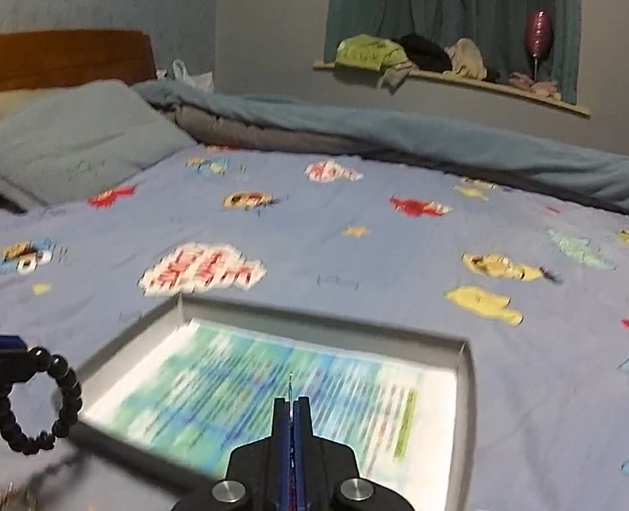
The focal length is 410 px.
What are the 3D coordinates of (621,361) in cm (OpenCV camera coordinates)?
(35.0, 10.2, 35.0)

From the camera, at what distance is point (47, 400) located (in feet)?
0.93

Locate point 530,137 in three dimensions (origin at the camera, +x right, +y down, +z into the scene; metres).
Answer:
(0.689, -0.398, 1.132)

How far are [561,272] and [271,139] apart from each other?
37.01 inches

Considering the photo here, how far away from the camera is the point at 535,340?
0.39 meters

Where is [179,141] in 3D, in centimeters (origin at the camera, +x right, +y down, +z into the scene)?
(-42.9, -38.0, 123.5)

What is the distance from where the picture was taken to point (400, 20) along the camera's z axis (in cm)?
244.6

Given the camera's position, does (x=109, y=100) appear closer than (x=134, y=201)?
No

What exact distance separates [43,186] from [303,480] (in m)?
0.92

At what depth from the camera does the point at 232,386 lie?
1.062 ft

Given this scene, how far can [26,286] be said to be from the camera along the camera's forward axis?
458mm

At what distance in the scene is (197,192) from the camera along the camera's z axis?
0.85m

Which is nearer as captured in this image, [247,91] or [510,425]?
[510,425]

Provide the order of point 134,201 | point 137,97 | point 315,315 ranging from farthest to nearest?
point 137,97
point 134,201
point 315,315

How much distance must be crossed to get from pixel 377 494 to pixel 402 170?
110.0 cm

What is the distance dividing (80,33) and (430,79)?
1776 millimetres

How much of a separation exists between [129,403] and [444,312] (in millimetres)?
339

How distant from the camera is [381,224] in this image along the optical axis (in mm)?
708

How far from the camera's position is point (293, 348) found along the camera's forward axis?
37.4cm

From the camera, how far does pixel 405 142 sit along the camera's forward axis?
1.17m

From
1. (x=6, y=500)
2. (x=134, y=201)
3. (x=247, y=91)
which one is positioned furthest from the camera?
(x=247, y=91)

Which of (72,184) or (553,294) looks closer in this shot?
(553,294)

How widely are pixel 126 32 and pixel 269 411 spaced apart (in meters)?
1.86
